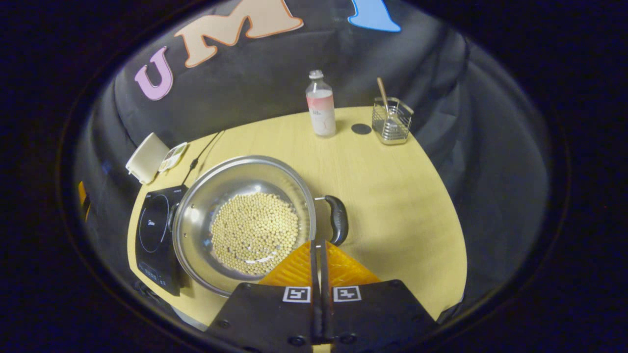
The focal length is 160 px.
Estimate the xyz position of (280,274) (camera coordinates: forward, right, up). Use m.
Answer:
(0.084, -0.022, -0.070)

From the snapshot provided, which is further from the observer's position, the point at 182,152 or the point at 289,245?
the point at 182,152

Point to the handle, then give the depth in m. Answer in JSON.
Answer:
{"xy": [337, 219], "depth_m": 0.188}

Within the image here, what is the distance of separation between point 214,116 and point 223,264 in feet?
1.818

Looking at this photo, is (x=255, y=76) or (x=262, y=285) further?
(x=255, y=76)

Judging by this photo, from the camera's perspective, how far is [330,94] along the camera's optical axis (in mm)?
310

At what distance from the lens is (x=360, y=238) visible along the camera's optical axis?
230 millimetres

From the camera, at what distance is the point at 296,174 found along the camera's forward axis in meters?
0.221

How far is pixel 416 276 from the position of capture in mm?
165

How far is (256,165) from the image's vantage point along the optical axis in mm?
263

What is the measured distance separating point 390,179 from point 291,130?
31.8cm

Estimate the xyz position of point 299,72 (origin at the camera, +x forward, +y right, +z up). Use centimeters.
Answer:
(36.2, -4.5, 36.0)

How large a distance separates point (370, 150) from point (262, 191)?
260 mm

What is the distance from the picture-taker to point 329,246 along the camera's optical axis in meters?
0.123

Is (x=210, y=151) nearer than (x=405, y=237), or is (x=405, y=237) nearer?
(x=405, y=237)

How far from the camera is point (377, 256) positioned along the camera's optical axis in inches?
8.07

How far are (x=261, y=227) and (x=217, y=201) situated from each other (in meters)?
0.122

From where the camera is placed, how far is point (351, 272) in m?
0.086
